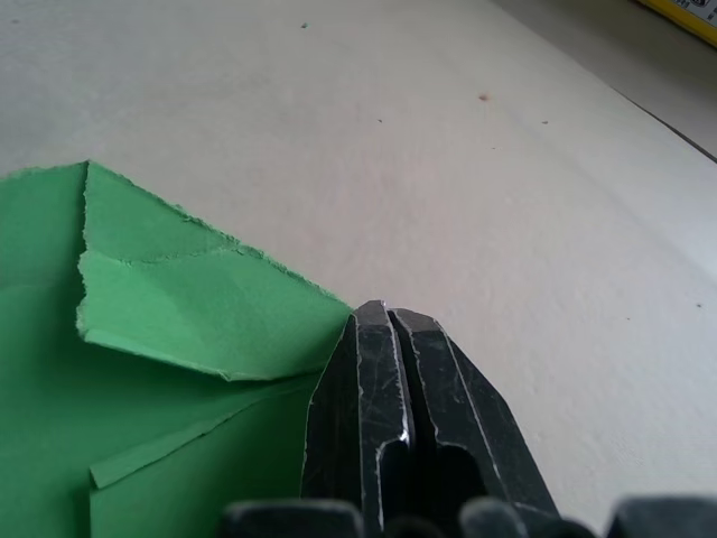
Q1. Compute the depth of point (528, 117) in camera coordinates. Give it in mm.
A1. Depth: 155 mm.

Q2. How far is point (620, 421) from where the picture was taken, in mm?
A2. That's 99 mm.

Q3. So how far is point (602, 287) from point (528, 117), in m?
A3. About 0.069 m.

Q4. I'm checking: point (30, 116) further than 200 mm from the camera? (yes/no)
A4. No.

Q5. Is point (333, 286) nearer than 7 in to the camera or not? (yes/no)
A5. Yes.

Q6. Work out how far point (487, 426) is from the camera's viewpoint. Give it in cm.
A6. 6.2 cm from the camera.

